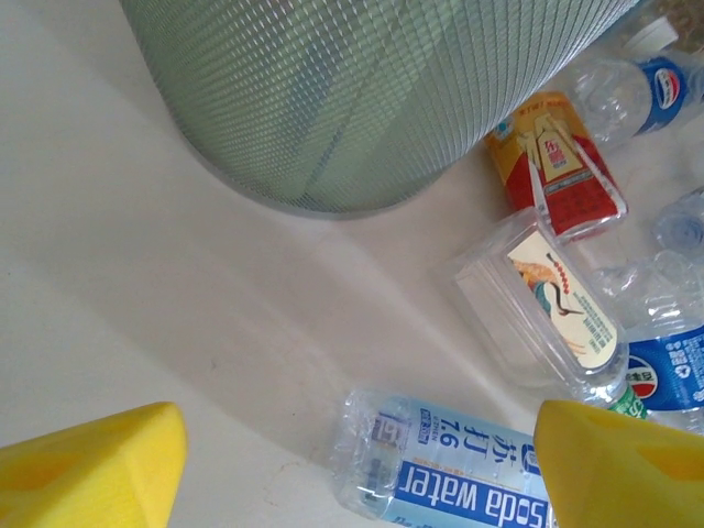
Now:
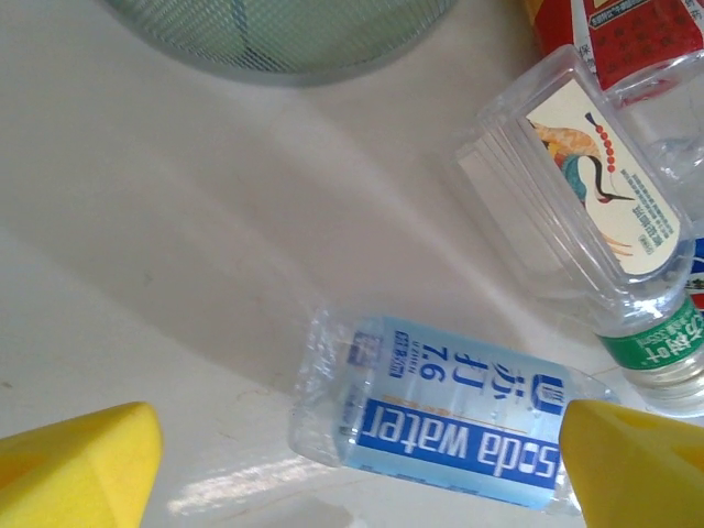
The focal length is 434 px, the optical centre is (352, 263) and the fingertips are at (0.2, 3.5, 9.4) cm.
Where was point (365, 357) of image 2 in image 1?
[398, 428]
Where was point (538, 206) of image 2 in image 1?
[518, 316]
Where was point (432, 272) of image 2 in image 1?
[436, 363]
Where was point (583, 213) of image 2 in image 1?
[549, 323]
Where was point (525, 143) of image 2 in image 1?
[507, 272]
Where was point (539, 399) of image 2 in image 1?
[528, 463]
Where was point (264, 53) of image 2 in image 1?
[316, 197]
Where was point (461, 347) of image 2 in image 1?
[467, 421]
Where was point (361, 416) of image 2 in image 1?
[398, 474]
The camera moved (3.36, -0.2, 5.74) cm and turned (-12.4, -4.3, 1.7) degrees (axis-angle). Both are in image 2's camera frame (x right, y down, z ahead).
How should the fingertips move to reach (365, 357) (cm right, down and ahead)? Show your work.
Match in image 1: (398, 428)
Lens distortion: small
With the camera's turn undone = (398, 428) rotated by (12.4, 4.3, -1.7) degrees = (431, 327)
Disparity in x = 431 - 365 = 66 px
Pixels from centre = 431 - 352 = 79 px
Depth = (focal length * move right - pixels from centre * move ahead) / disparity = (434 * 3.36 - 79 * 5.74) / 66 = (1458.24 - 453.46) / 66 = 1004.78 / 66 = 15.2 cm
Right of the camera = (x - centre x) * depth / focal length = (365 - 352) * 15.2 / 434 = 0.5 cm
Down from the camera = (y - centre y) * depth / focal length = (357 - 263) * 15.2 / 434 = 3.3 cm
From the fingertips = (right, down, depth) - fingertips = (0.5, 3.3, 15.2) - (0.2, 3.5, 9.4) = (0.3, -0.2, 5.8) cm
Between the fingers? no
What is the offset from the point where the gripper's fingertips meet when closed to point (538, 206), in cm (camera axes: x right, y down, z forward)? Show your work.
Match in image 1: (518, 316)
Lens distortion: small
With the camera's turn undone = (518, 316) rotated by (12.4, 4.3, -1.7) degrees = (556, 216)
Disparity in x = 556 - 538 = 18 px
Pixels from centre = 556 - 352 = 204 px
Depth = (focal length * move right - pixels from centre * move ahead) / disparity = (434 * 3.36 - 204 * 5.74) / 18 = (1458.24 - 1170.96) / 18 = 287.28 / 18 = 16.0 cm
Right of the camera = (x - centre x) * depth / focal length = (538 - 352) * 16.0 / 434 = 6.9 cm
Down from the camera = (y - centre y) * depth / focal length = (206 - 263) * 16.0 / 434 = -2.1 cm
From the fingertips = (right, down, depth) - fingertips = (6.9, -2.1, 16.0) - (0.2, 3.5, 9.4) = (6.7, -5.6, 6.6) cm
Between the fingers? no
